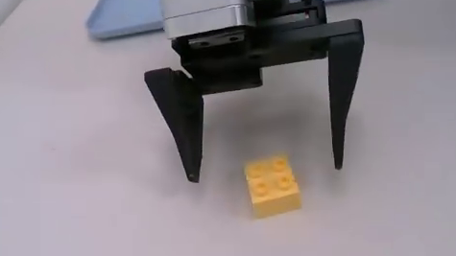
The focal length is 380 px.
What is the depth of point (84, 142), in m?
0.348
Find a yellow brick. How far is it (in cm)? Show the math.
Pixel: (273, 185)
Edges: (267, 160), (279, 213)
Size in the image = √((279 - 267)² + (213 - 160)²) = 54 px
Physical size ≈ 3.7 cm
Distance from the camera = focal length × physical size / size in the image = 380 × 3.7 / 54 = 26.0 cm
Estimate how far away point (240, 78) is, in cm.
27.4
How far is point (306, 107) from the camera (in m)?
0.324
